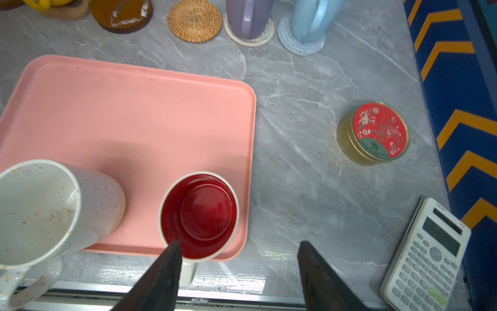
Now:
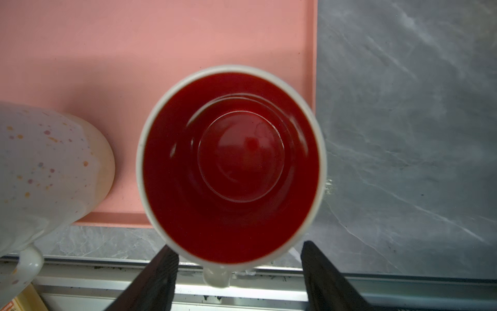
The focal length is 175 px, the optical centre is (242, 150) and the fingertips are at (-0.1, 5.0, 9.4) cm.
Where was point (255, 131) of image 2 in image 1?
[217, 197]
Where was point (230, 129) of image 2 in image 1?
[201, 194]
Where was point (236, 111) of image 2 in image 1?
[207, 184]
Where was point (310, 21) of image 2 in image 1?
[250, 143]
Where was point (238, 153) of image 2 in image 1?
[203, 210]
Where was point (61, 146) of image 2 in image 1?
[109, 195]
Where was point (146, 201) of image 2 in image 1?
[160, 229]
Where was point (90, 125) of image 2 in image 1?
[117, 183]
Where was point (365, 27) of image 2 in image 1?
[278, 149]
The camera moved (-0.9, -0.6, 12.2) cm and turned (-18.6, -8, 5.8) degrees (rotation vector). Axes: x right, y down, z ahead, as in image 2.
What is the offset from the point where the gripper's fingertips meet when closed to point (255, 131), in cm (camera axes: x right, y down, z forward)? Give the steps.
Match in image 1: (217, 197)
Lens distortion: small, but non-square pixels can throw off triangulation
Depth by eye: about 14.6 cm
Right of the camera = (x - centre x) * depth / focal length = (255 - 242) * 14.6 / 175 = 1.1 cm
Down from the camera = (y - centre y) * depth / focal length = (131 - 150) * 14.6 / 175 = -1.6 cm
Offset = (right, down, depth) - fingertips = (1.1, -1.6, 14.6) - (-0.1, 5.0, 9.4) = (1.2, -6.6, 5.2) cm
Between the fingers? no
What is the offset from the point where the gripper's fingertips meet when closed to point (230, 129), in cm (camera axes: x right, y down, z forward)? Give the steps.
Match in image 1: (201, 194)
Lens distortion: small
Without the rotation = (201, 194) rotated by (18.6, 8, -5.8) degrees = (229, 138)
Parallax in y = 138 - 129 = 9 px, too small to triangulate
Depth by eye: about 14.7 cm
Right of the camera = (x - centre x) * depth / focal length = (230 - 242) * 14.7 / 175 = -1.0 cm
Down from the camera = (y - centre y) * depth / focal length = (129 - 150) * 14.7 / 175 = -1.8 cm
Offset = (right, down, depth) - fingertips = (-1.0, -1.8, 14.7) - (-0.1, 5.0, 9.4) = (-0.9, -6.8, 5.3) cm
Between the fingers? no
